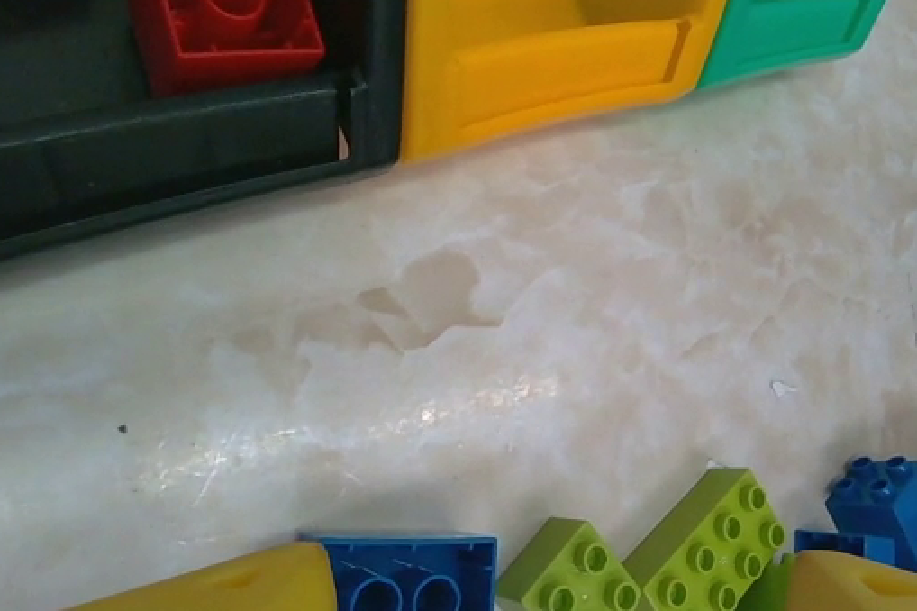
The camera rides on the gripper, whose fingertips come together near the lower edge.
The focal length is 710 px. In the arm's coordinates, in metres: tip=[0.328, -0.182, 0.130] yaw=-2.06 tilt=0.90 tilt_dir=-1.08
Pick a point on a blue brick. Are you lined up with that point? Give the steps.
Blue brick: at (889, 498)
Spot straight below the gripper: (335, 547)
Offset right in the picture ≈ 0.218 m
Offset up in the picture ≈ 0.014 m
Picture right, in the arm's axes = (cos(yaw), sin(yaw)) = (cos(-2.06), sin(-2.06)) = (-0.470, -0.883)
Picture up, in the arm's axes = (-sin(yaw), cos(yaw)) = (0.883, -0.470)
Move = offset right * picture right + offset up * picture up = 0.218 * (-0.470, -0.883) + 0.014 * (0.883, -0.470) = (-0.090, -0.199) m
Goal = tip + move = (0.328, -0.182) + (-0.090, -0.199) = (0.238, -0.381) m
Length of the move = sqrt((-0.090)^2 + (-0.199)^2) = 0.218 m
Lined up (within 0.02 m)? 0.218 >= 0.02, so no
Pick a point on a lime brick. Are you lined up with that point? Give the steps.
Lime brick: at (564, 590)
Spot straight below the gripper: (335, 547)
Offset right in the picture ≈ 0.067 m
Offset up in the picture ≈ -0.013 m
Picture right, in the arm's axes = (cos(yaw), sin(yaw)) = (cos(-2.06), sin(-2.06)) = (-0.470, -0.883)
Picture up, in the arm's axes = (-sin(yaw), cos(yaw)) = (0.883, -0.470)
Move = offset right * picture right + offset up * picture up = 0.067 * (-0.470, -0.883) + (-0.013) * (0.883, -0.470) = (-0.043, -0.053) m
Goal = tip + move = (0.328, -0.182) + (-0.043, -0.053) = (0.285, -0.235) m
Length of the move = sqrt((-0.043)^2 + (-0.053)^2) = 0.068 m
Lined up (within 0.02 m)? 0.068 >= 0.02, so no
